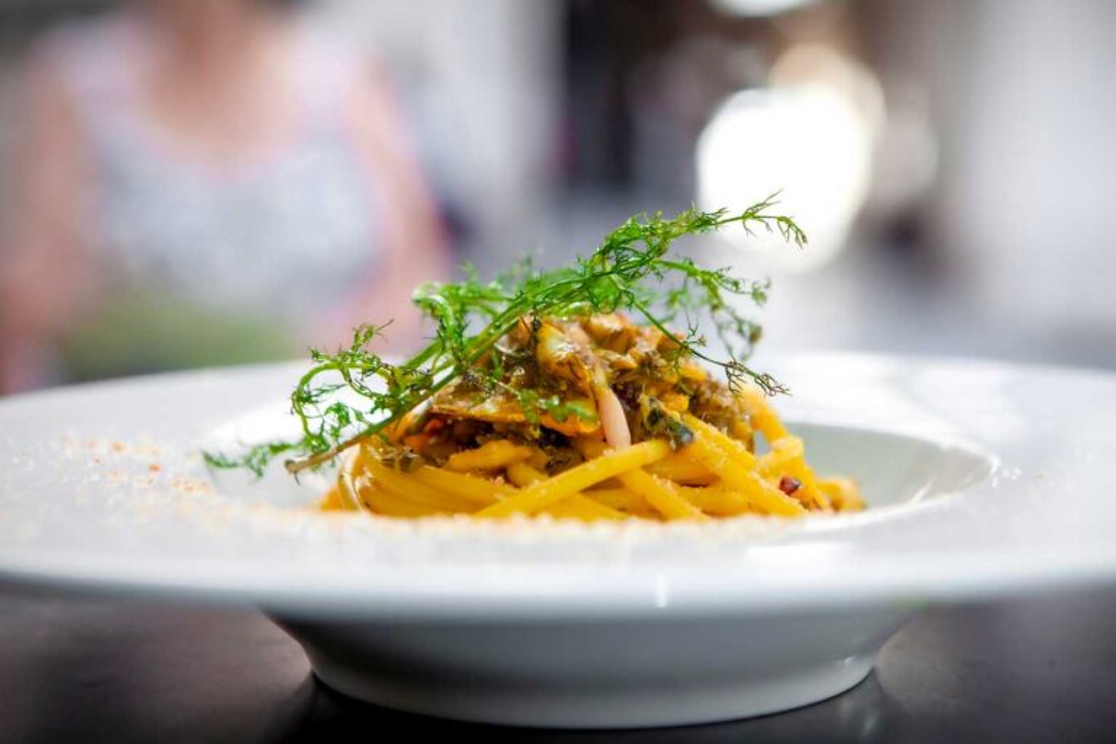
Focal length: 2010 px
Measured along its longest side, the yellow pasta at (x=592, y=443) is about eleven centimetres.
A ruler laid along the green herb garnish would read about fourteen centimetres.
